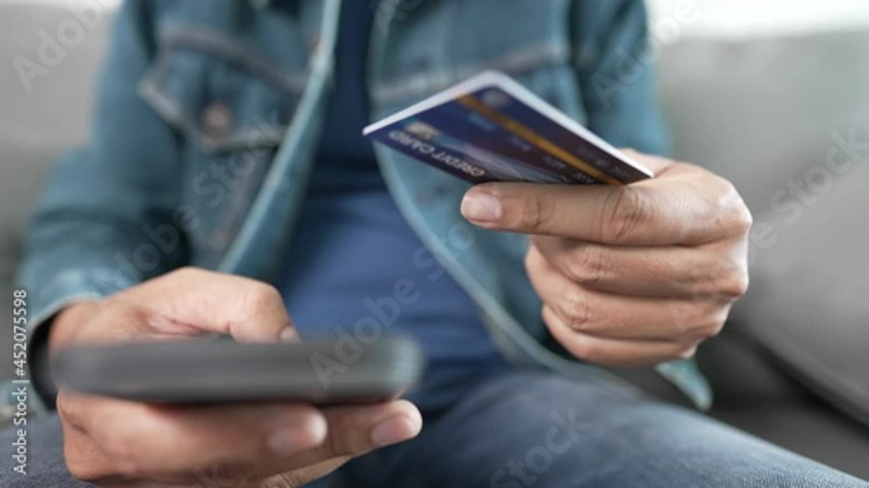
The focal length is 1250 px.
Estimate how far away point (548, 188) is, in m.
0.478
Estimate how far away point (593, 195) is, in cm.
48.1
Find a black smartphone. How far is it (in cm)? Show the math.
Position in the image: (244, 369)
Edges: (53, 372), (421, 369)
Apparent size = sqrt((421 - 53)^2 + (372 - 369)^2) = 368 px
True size ≈ 10.8 cm
Depth = focal length * true size / apparent size = 1250 * 10.8 / 368 = 36.7 cm
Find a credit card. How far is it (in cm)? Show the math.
Position in the image: (503, 138)
Edges: (367, 127), (652, 176)
Apparent size = sqrt((652 - 367)^2 + (176 - 127)^2) = 289 px
True size ≈ 9.9 cm
Depth = focal length * true size / apparent size = 1250 * 9.9 / 289 = 42.8 cm
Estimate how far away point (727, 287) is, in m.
0.549
